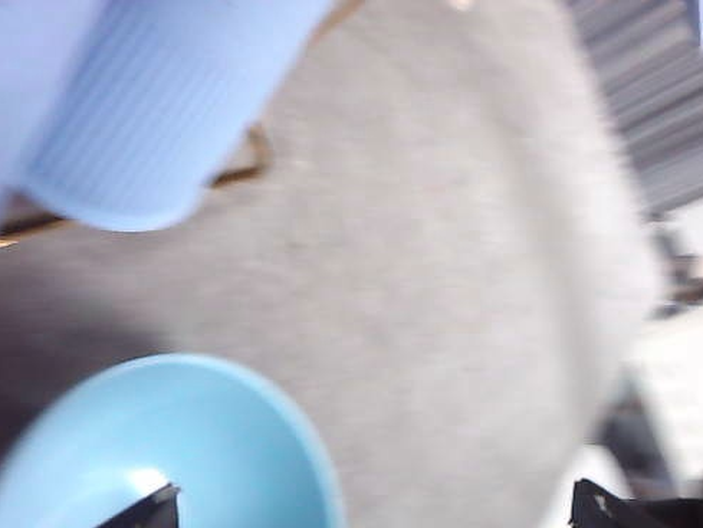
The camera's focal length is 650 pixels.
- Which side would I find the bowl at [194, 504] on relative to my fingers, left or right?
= left
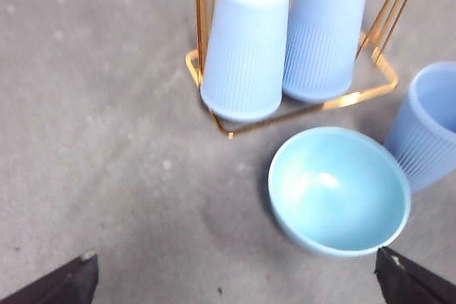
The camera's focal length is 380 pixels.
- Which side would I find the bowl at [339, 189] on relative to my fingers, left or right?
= right
